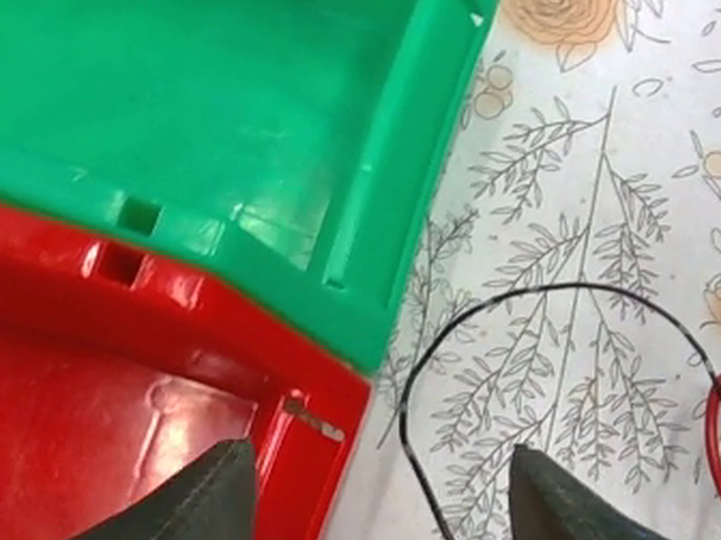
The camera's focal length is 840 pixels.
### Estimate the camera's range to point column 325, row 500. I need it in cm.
19.7

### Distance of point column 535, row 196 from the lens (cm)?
26.1

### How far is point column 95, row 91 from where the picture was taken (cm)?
25.1

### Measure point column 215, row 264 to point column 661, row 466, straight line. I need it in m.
0.153

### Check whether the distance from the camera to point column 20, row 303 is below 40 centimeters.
yes

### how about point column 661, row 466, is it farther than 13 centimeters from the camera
yes

